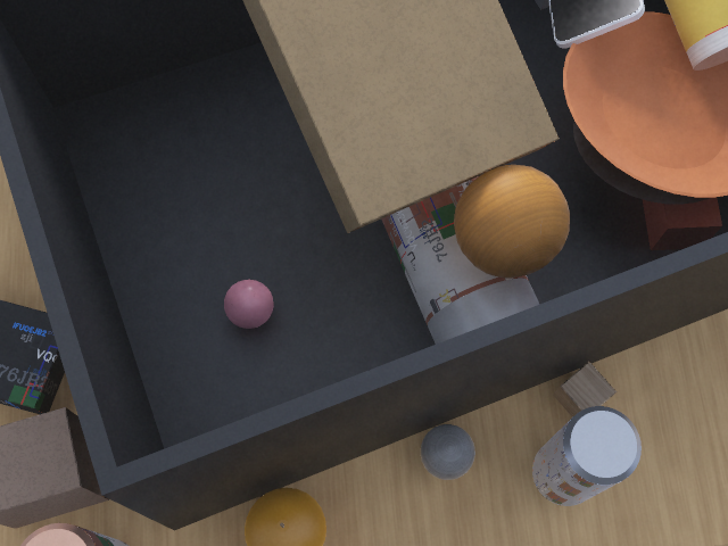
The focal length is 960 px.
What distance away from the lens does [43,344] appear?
76.6 cm

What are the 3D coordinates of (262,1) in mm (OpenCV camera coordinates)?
(-68, -181, 644)

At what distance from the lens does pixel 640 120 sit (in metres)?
0.769

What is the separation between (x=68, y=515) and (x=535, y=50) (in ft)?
1.872

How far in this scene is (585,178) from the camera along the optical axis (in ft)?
2.783

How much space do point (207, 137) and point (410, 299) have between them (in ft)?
0.766

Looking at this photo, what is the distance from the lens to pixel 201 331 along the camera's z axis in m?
0.800

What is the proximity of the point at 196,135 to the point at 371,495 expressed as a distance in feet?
1.148

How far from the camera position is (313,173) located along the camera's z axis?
2.785 ft

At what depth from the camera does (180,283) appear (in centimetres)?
81.4

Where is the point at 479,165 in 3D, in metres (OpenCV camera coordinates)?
(0.081, -0.075, 0.668)

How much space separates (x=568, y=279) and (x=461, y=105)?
21.9cm

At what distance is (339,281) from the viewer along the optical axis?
2.673 feet

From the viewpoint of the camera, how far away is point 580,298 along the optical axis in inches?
22.88

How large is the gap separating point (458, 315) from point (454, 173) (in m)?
0.116

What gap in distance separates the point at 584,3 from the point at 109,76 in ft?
1.357

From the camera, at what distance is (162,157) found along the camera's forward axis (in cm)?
85.4

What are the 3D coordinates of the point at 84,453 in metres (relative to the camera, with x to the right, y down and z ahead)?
(-0.205, 0.133, 0.719)
